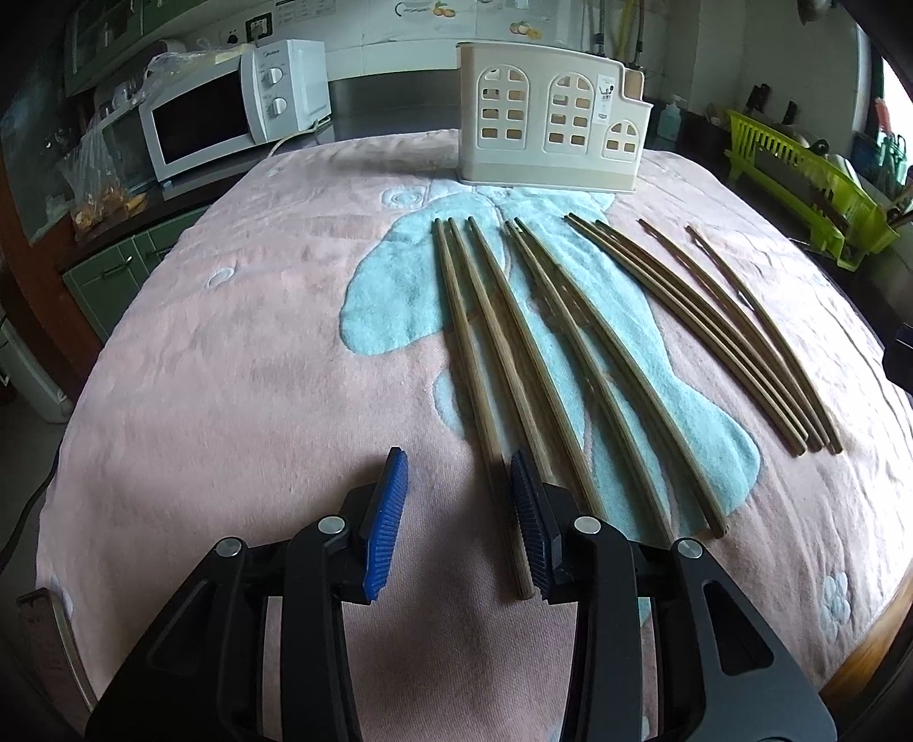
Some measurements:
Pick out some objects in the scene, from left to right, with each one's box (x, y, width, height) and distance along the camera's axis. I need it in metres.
1. wooden chopstick: [433, 219, 102, 381], 0.113 m
2. wooden chopstick: [448, 218, 106, 262], 0.133 m
3. white plastic basket: [458, 41, 194, 151], 0.247 m

